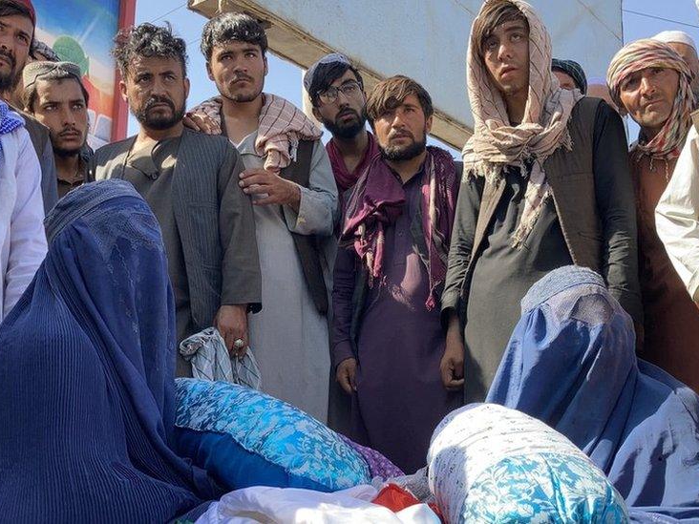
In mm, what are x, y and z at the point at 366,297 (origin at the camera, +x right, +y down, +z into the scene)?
(67, 142, 3938)

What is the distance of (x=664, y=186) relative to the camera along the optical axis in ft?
11.9

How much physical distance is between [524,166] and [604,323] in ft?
3.84

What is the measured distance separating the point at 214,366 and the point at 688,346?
1668 millimetres

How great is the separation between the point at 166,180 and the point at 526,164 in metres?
1.41

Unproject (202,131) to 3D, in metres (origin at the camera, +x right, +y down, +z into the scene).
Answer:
(-0.63, -0.56, 4.22)

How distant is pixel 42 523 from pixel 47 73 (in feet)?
8.84

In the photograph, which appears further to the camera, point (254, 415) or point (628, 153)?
point (628, 153)

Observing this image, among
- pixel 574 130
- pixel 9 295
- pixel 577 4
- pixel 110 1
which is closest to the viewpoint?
pixel 9 295

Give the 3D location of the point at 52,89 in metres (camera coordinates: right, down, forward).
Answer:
(-1.25, -0.73, 4.11)

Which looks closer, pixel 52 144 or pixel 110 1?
pixel 52 144

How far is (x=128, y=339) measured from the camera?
2284mm

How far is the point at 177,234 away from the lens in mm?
3785

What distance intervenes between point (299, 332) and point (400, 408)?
0.57 metres

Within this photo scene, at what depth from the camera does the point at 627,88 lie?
3.81m

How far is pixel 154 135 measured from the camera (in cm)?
407

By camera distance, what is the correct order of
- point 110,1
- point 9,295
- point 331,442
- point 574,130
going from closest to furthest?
point 331,442
point 9,295
point 574,130
point 110,1

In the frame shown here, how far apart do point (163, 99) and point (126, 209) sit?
1693 millimetres

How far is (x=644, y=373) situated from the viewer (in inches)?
107

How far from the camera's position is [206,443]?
2194 millimetres

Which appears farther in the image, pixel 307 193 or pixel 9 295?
pixel 307 193

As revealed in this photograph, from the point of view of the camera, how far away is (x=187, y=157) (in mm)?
3899

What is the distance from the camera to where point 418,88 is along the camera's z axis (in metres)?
4.21
